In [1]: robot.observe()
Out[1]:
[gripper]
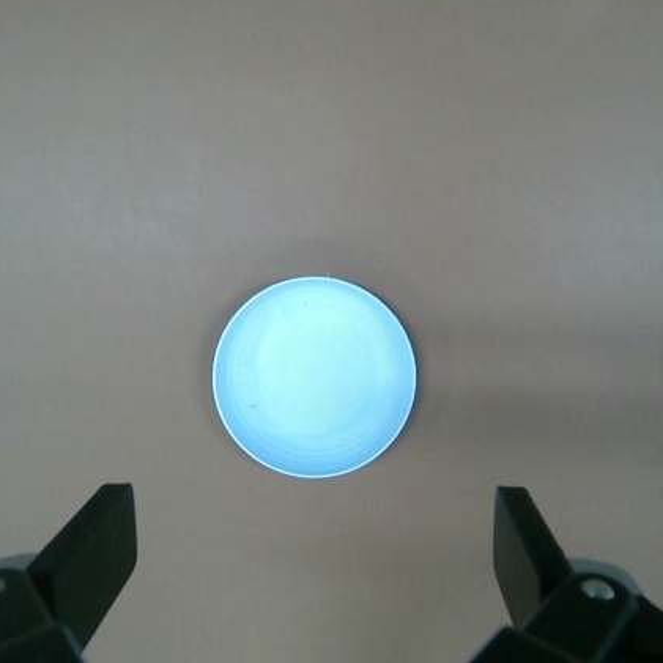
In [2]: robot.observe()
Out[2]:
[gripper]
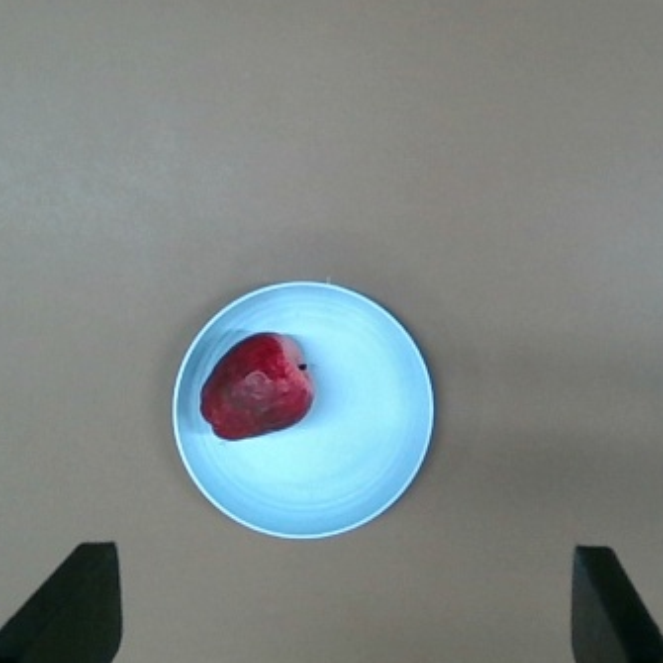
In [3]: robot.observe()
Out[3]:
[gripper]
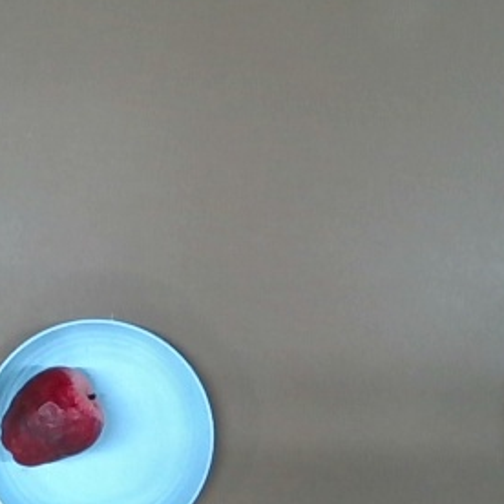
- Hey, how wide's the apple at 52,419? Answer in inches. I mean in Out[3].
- roughly 3.1 inches
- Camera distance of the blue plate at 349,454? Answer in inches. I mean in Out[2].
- roughly 23.8 inches
